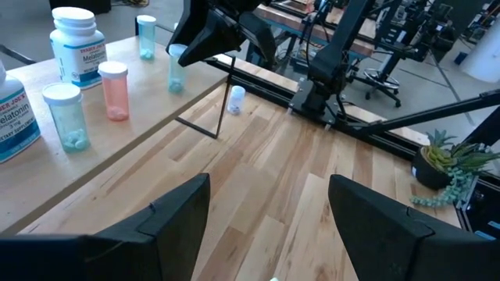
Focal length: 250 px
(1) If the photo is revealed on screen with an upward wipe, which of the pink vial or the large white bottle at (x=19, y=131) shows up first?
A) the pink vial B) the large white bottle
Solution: B
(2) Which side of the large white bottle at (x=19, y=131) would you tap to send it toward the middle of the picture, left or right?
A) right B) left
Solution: B
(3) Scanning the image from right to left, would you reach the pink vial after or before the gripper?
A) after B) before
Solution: A
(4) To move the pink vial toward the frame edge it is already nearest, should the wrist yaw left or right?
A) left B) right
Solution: B
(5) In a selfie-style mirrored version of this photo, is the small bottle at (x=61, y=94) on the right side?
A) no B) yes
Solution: B
